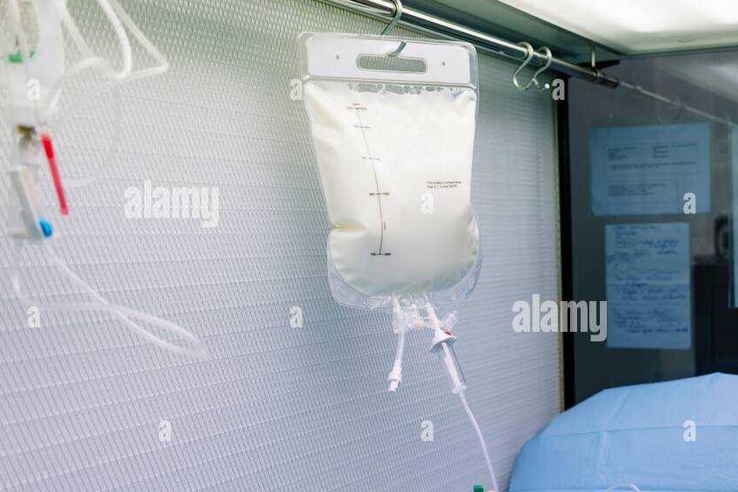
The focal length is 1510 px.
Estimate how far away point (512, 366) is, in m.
2.294
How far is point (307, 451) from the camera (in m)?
1.768
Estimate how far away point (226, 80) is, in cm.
163.8
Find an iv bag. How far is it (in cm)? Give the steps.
Pixel: (395, 165)
Opposite edges: (379, 38), (411, 304)
Apparent span = sqrt((411 - 379)**2 + (304 - 38)**2) = 268 px
True span ~ 29.8 cm
Distance from the camera = focal length * true span / apparent span = 1510 * 29.8 / 268 = 167.9 cm
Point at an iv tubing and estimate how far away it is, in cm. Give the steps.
Pixel: (108, 308)
Opposite edges: (13, 265), (206, 354)
Apparent span = sqrt((206 - 13)**2 + (354 - 265)**2) = 213 px
True span ~ 20.7 cm
Distance from the camera = focal length * true span / apparent span = 1510 * 20.7 / 213 = 146.7 cm
